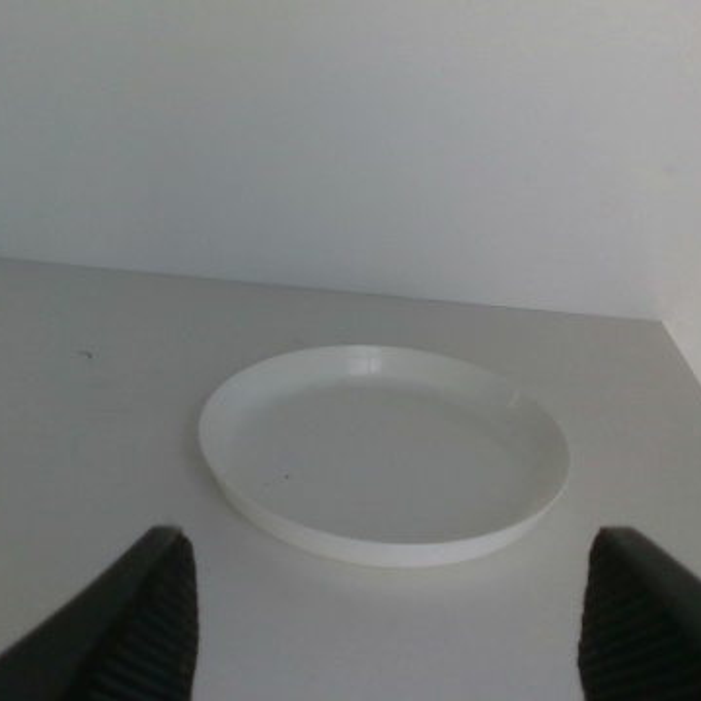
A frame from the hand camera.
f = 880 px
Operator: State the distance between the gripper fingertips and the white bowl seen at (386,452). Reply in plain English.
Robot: The Euclidean distance from the gripper fingertips to the white bowl seen at (386,452) is 13.4 inches.
